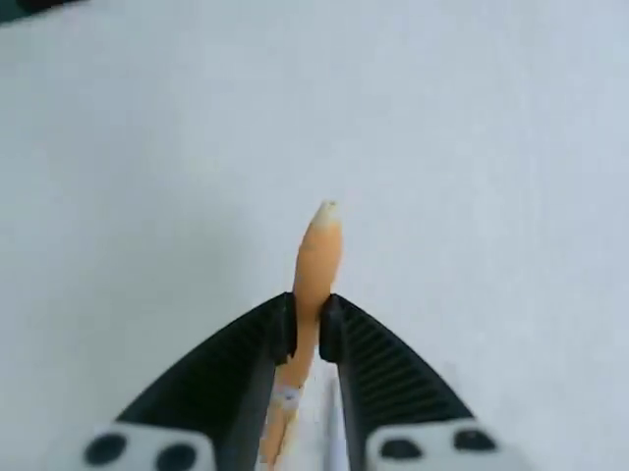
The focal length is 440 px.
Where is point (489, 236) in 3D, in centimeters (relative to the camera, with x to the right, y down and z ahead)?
(8.0, 0.1, 21.5)

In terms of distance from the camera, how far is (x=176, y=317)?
0.760ft

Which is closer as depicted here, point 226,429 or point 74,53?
point 226,429

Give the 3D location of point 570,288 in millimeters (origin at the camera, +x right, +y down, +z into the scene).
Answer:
(116, 25, 209)

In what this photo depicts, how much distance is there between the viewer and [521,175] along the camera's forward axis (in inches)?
8.47

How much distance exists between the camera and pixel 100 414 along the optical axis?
0.234 metres

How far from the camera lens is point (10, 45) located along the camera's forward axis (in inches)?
9.93

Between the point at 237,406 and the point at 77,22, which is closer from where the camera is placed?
the point at 237,406

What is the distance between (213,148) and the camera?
23.4 cm

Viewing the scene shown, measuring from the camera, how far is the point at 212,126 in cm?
23.4

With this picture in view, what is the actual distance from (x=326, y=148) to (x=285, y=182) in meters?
0.027

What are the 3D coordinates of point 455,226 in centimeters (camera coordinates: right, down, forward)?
(6.5, -0.5, 21.8)

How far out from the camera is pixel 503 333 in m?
0.211

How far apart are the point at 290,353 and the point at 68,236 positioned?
0.171 meters

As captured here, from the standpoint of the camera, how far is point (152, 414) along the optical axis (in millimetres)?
82

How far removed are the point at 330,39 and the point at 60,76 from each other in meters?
0.152

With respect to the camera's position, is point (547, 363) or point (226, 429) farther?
point (547, 363)

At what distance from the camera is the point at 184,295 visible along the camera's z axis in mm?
232

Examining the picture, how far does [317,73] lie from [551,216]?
135 millimetres

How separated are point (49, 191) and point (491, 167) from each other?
0.235m

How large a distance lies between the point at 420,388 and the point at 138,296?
18.6 centimetres
